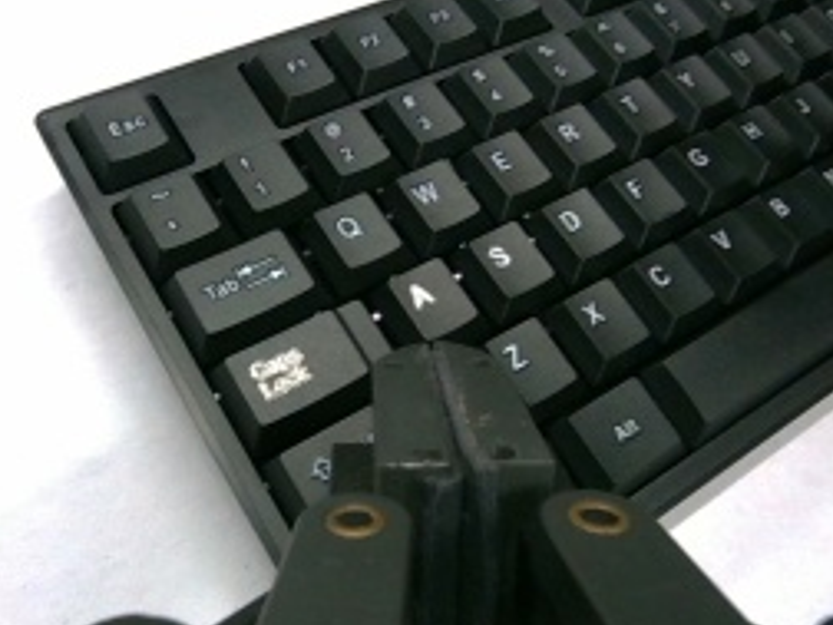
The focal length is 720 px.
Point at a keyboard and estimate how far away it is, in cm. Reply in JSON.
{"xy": [593, 163], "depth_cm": 15.4}
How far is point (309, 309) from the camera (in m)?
0.133
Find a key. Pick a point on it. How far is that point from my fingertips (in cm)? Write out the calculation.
Where the fingertips would meet: at (434, 402), depth ≈ 11.4 cm
Key: at (292, 381), depth ≈ 12.3 cm
Forward = object depth − fingertip depth = 12.3 − 11.4 = 0.9 cm
Right of the fingertips ≈ -2.4 cm
Down from the fingertips ≈ -0.3 cm
Distance = √(forward² + right² + down²) = √(0.9² + (-2.4)² + (-0.3)²) = 2.6 cm
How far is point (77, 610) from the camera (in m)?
0.121
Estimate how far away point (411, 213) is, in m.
0.142
